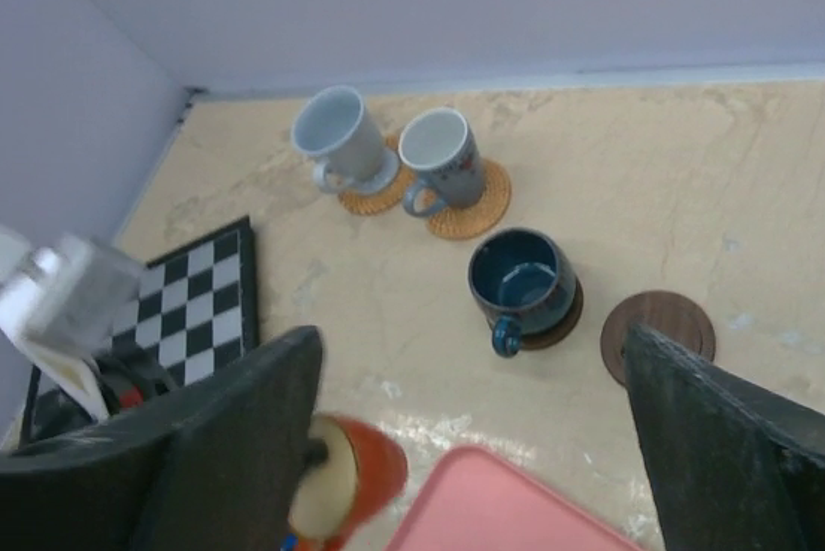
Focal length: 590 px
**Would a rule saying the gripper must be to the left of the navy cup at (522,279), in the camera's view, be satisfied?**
yes

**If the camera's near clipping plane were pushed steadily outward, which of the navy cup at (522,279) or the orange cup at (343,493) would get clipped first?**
the orange cup

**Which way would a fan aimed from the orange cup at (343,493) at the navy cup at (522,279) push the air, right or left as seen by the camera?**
right

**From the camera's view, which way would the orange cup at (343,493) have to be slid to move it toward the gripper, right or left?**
right

